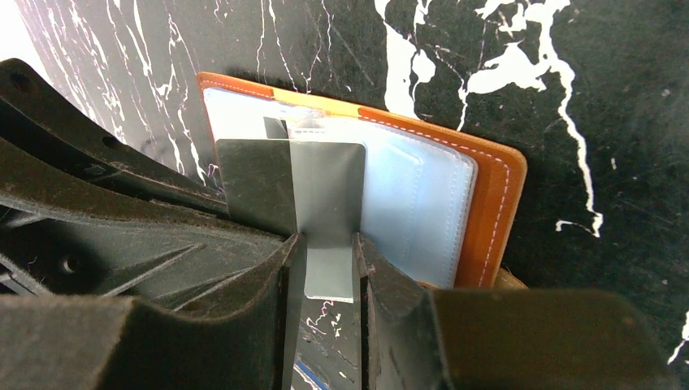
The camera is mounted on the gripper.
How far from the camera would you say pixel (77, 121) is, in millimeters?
Roughly 132 mm.
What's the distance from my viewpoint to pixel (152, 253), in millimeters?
Roughly 136 mm.
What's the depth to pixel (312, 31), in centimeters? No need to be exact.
Roughly 12 cm.
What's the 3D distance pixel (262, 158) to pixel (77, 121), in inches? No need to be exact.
Roughly 3 in.
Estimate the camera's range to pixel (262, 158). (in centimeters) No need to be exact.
Roughly 14 cm.
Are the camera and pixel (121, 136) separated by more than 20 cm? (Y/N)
Y.
